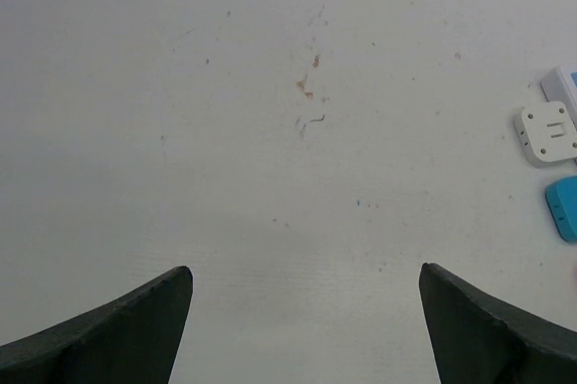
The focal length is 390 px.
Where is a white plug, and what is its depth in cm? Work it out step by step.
Position in the image: (548, 137)
Endpoints: (519, 141), (573, 125)
Size in the image = sqrt((573 - 519)^2 + (141 - 125)^2) = 56 px
Real size ≈ 6.0 cm
Distance = focal length * real size / size in the image = 390 * 6.0 / 56 = 41.8 cm
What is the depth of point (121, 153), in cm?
33.3
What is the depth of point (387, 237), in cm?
35.4
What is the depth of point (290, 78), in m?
0.386
